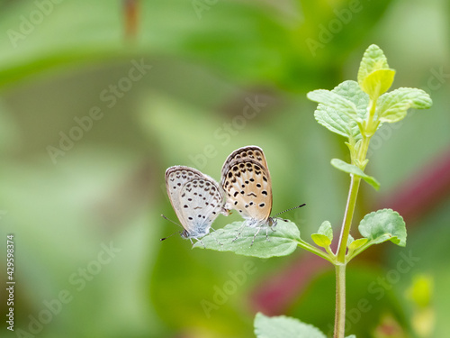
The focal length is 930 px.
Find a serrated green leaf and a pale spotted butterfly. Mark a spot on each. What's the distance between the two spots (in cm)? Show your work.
Serrated green leaf: at (260, 244), depth ~ 13.7 cm
Pale spotted butterfly: at (249, 188), depth ~ 15.9 cm
Difference in the image plane ~ 0.8 cm
Depth difference = 15.9 - 13.7 = 2.2 cm
Distance = sqrt(difference in the image plane**2 + depth difference**2) = sqrt(0.8**2 + 2.2**2) = 2.3 cm
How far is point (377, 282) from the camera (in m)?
0.223
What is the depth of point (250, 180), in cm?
15.8
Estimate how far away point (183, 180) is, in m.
0.166
